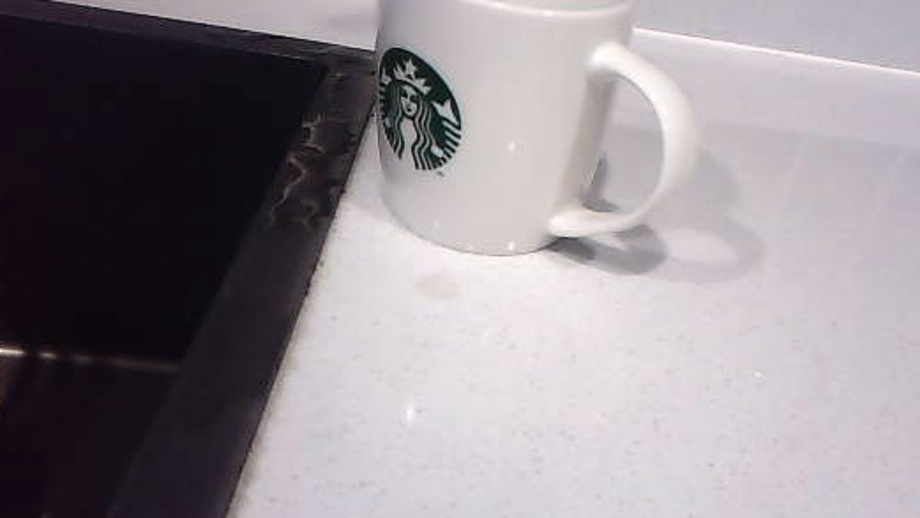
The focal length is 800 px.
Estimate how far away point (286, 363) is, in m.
0.230
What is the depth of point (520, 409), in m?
0.232
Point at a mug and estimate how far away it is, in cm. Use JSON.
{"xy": [505, 30], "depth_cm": 23.6}
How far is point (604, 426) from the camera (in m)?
0.233
